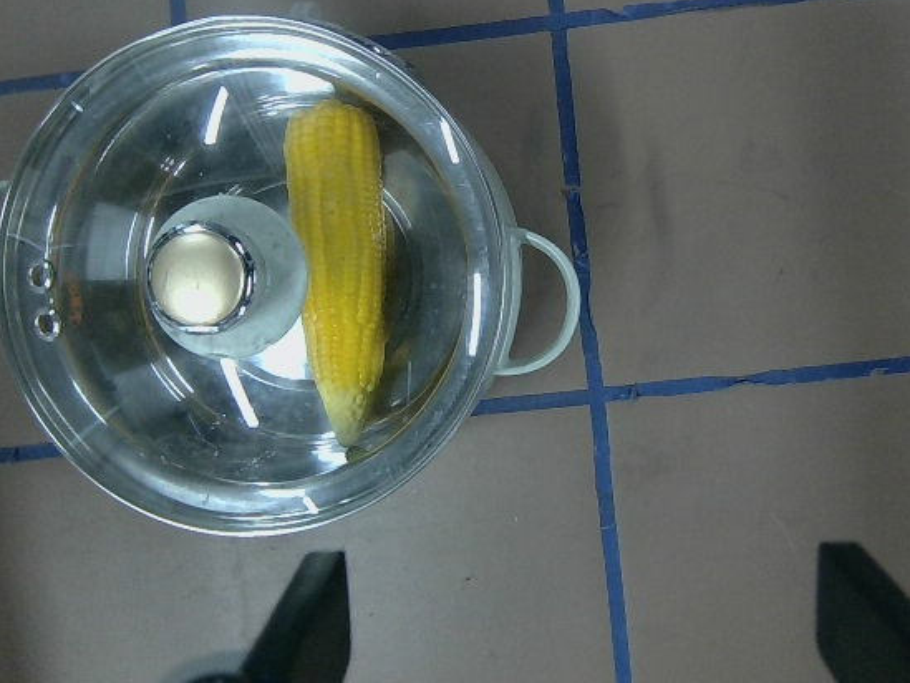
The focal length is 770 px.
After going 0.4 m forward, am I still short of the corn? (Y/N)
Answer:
N
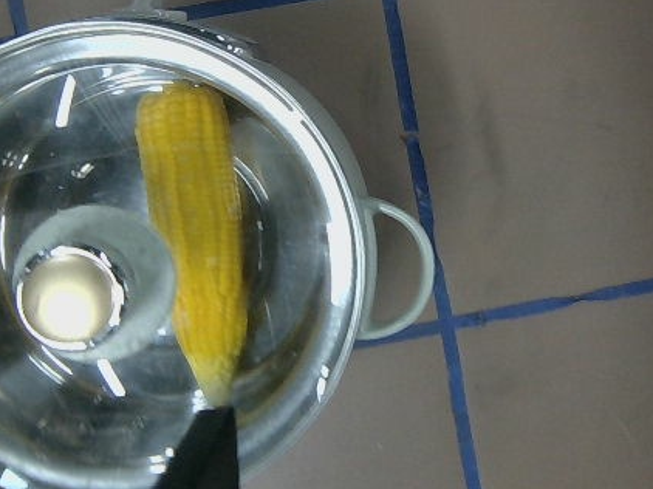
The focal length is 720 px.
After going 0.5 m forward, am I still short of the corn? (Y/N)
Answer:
N
